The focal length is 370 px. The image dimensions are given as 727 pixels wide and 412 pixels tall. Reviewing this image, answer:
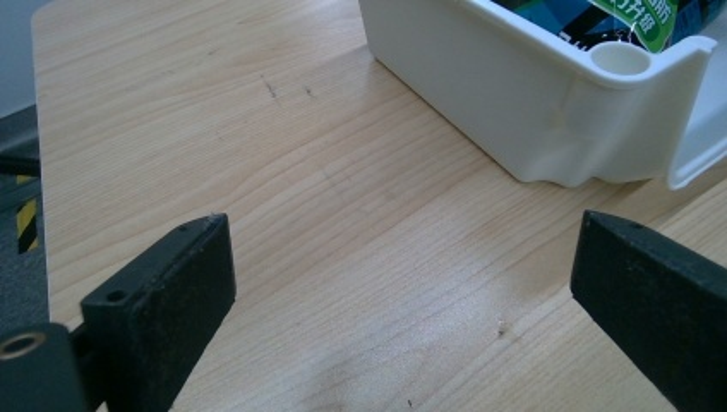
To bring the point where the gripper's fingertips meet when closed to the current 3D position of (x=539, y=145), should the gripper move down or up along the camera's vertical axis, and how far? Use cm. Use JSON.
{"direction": "up", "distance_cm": 3.2}

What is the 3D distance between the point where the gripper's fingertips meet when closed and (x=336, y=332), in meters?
0.061

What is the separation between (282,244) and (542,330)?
0.384 ft

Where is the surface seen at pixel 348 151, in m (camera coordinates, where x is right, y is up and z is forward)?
(-0.008, 0.030, 0.207)

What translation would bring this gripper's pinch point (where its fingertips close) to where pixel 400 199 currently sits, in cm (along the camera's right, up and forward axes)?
(0.8, 1.1, 7.0)

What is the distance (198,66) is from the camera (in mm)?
275

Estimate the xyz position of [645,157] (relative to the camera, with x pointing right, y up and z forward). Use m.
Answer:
(0.112, 0.019, 0.146)

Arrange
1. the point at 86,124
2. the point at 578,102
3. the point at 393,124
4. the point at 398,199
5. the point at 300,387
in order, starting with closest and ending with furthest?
the point at 578,102 < the point at 300,387 < the point at 398,199 < the point at 393,124 < the point at 86,124

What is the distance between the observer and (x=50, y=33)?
331 millimetres

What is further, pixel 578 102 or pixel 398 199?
pixel 398 199

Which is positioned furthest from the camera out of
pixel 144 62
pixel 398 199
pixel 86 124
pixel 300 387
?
pixel 144 62

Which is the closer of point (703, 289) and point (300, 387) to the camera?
point (703, 289)

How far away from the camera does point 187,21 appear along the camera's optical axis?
316 mm

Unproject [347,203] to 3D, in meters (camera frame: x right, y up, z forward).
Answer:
(-0.008, 0.001, 0.187)

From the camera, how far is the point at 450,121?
0.670 feet

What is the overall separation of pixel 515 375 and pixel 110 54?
360 millimetres

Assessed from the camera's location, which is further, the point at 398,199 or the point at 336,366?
the point at 398,199

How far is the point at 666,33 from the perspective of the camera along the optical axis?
0.160m

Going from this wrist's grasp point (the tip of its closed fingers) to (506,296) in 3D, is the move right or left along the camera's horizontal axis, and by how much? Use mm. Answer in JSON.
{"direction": "right", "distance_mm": 48}

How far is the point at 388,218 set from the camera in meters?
0.179

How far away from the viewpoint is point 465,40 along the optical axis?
0.153 meters

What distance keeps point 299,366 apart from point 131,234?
0.388ft

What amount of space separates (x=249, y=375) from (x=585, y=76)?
157mm

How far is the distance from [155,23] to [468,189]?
0.311 metres

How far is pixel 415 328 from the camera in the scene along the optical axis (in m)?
0.148

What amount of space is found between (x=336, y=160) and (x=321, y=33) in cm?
12.9

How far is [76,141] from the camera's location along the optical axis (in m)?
0.243
